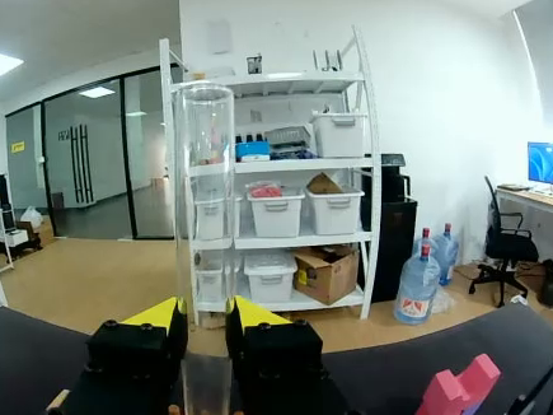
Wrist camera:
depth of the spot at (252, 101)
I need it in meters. Approximately 1.776m.
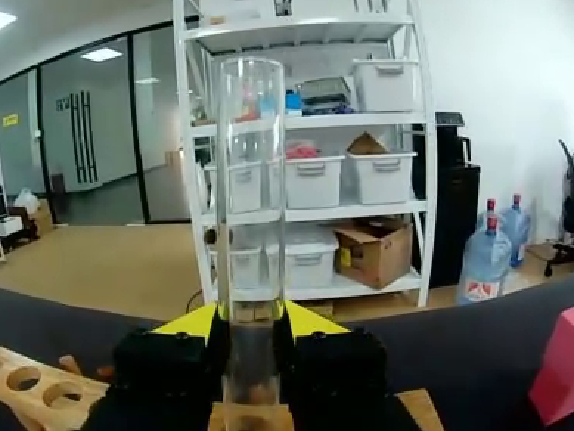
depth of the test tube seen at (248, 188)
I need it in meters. Approximately 0.089m.
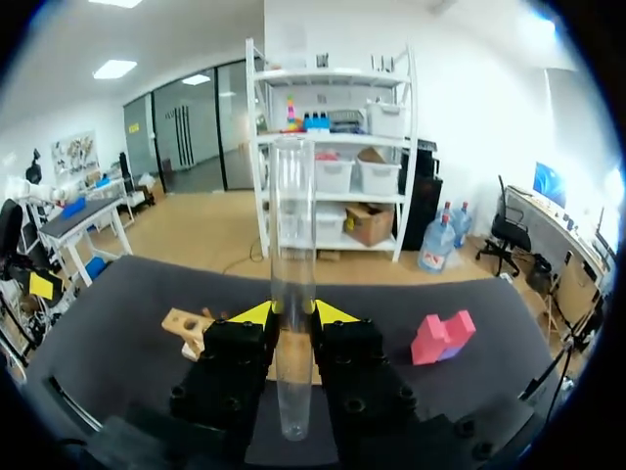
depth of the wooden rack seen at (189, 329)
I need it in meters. Approximately 0.221m.
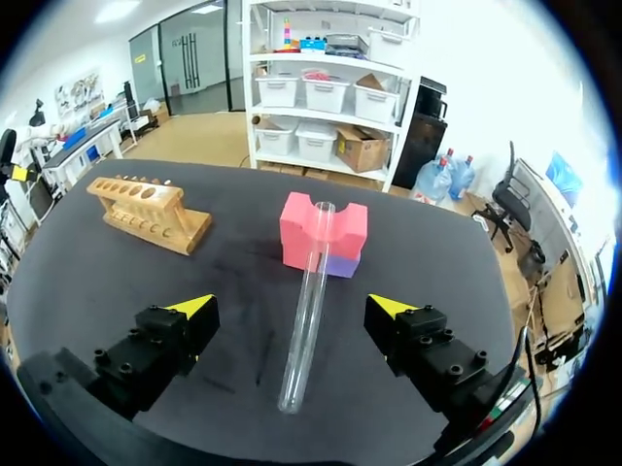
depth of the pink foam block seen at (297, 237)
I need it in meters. Approximately 0.197m.
